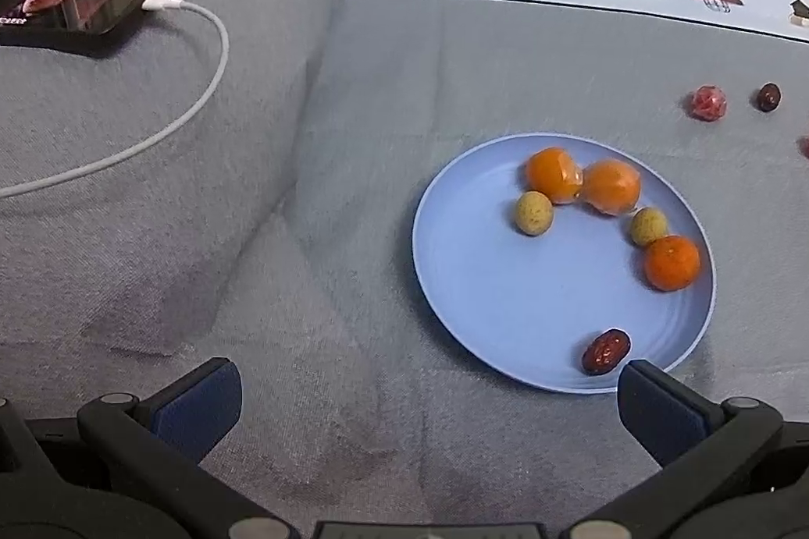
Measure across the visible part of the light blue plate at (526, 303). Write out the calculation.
Physical size ≈ 20.0 cm
Opposite edges: (418, 205), (709, 322)
Size in the image = √((709 - 418)² + (322 - 205)²) = 314 px
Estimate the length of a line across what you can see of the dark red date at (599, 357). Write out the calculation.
Physical size ≈ 3.3 cm
Opposite edges: (585, 372), (625, 333)
Size in the image = √((625 - 585)² + (372 - 333)²) = 56 px
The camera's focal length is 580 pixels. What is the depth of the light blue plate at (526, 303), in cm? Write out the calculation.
Distance = focal length · physical size / size in the image = 580 · 20.0 / 314 = 36.9 cm
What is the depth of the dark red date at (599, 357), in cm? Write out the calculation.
Distance = focal length · physical size / size in the image = 580 · 3.3 / 56 = 34.2 cm
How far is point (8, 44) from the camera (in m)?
0.252
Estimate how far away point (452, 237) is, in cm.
37.9
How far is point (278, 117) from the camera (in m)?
0.328
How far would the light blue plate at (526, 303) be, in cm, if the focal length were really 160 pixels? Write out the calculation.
Distance = focal length · physical size / size in the image = 160 · 20.0 / 314 = 10.2 cm
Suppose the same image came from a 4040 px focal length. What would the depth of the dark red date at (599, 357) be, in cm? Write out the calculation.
Distance = focal length · physical size / size in the image = 4040 · 3.3 / 56 = 238.1 cm
